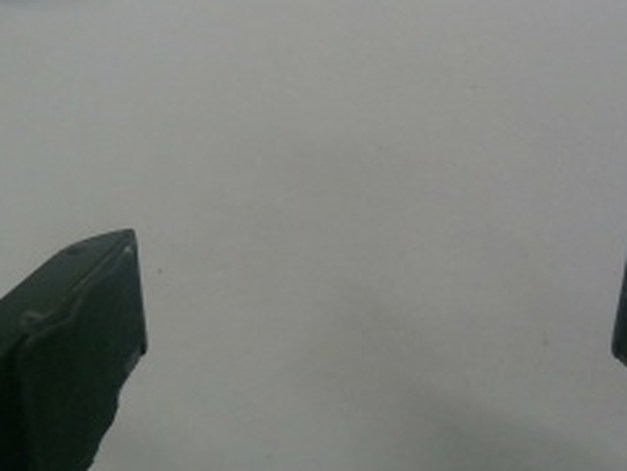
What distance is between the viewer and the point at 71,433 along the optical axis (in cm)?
7.3

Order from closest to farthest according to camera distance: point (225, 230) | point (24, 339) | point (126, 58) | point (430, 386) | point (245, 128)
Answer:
1. point (24, 339)
2. point (430, 386)
3. point (225, 230)
4. point (245, 128)
5. point (126, 58)

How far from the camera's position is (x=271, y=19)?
22.3 centimetres

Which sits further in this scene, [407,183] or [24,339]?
[407,183]

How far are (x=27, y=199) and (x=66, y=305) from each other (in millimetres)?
123

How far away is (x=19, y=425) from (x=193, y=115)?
0.145 metres

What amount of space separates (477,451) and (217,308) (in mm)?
76

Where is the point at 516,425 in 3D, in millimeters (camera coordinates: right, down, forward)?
(49, 46, 136)

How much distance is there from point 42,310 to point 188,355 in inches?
3.23

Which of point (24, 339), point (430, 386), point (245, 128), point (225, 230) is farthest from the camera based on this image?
point (245, 128)

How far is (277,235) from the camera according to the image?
0.550ft

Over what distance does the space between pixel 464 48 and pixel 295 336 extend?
0.129 m

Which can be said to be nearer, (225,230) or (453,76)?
(225,230)

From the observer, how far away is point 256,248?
0.165 metres

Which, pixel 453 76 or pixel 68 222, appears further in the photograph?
pixel 453 76

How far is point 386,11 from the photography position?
223mm

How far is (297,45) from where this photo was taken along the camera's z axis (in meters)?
0.213

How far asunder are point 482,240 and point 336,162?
0.169 ft

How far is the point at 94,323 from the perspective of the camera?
7.8 centimetres

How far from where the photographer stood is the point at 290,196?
0.573ft

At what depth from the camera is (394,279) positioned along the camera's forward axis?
0.519 feet

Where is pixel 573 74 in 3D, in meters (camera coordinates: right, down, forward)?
(0.094, -0.058, 0.199)

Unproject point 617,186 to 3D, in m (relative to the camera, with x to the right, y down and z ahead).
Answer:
(0.095, -0.015, 0.172)
